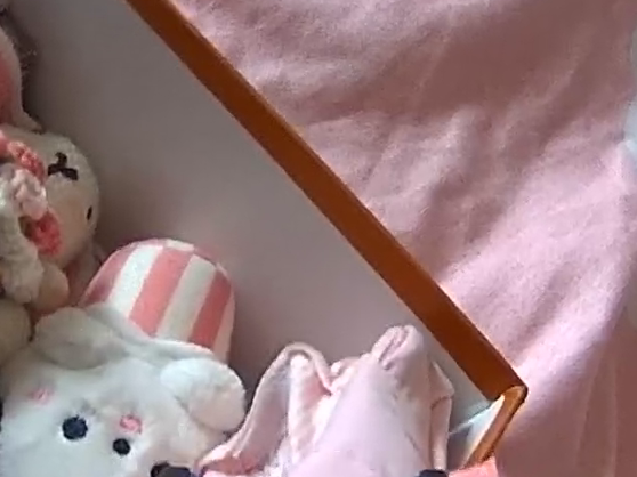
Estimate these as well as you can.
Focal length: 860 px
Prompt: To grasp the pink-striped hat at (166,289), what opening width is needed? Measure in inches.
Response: About 1.8 in.

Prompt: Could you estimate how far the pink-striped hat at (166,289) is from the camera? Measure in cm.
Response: About 26.8 cm.

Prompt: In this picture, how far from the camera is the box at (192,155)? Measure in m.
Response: About 0.284 m.

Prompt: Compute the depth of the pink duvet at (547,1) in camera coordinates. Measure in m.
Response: About 0.391 m.

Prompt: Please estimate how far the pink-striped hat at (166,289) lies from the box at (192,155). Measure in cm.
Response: About 4.8 cm.

